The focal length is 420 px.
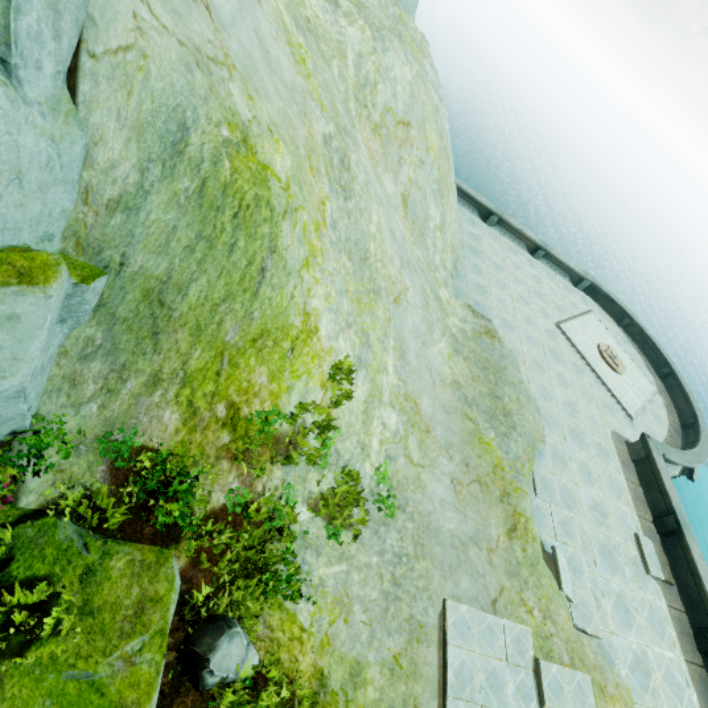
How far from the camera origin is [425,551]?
9064mm

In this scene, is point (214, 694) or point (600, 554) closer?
point (214, 694)

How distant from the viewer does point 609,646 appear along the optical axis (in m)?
11.2

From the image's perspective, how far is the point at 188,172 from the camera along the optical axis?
16.6 feet

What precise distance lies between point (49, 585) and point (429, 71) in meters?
20.3

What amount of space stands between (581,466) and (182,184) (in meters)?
15.9

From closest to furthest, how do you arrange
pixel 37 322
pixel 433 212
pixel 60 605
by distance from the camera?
pixel 37 322, pixel 60 605, pixel 433 212

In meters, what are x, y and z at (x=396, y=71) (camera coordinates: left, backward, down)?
(-1.36, -13.64, -8.93)

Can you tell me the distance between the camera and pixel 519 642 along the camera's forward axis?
8927 mm

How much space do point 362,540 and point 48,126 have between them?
7913 mm

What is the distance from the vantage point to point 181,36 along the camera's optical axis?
4.82m

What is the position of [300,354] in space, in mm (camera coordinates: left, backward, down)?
(926, -7292, 18)

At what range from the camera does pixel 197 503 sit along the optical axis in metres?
6.59

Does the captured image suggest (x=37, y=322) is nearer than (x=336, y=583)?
Yes

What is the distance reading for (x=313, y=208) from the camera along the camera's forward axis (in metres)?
7.14

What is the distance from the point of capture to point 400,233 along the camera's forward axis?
1270 cm

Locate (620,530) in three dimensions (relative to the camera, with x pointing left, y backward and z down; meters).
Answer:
(-9.11, -14.48, 6.05)

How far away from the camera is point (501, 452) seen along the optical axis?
12476 mm

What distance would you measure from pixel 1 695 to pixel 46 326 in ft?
12.1

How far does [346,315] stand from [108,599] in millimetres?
5836

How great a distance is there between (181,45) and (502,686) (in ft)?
37.9

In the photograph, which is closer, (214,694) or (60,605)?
(60,605)

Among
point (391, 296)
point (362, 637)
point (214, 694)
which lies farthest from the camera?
point (391, 296)
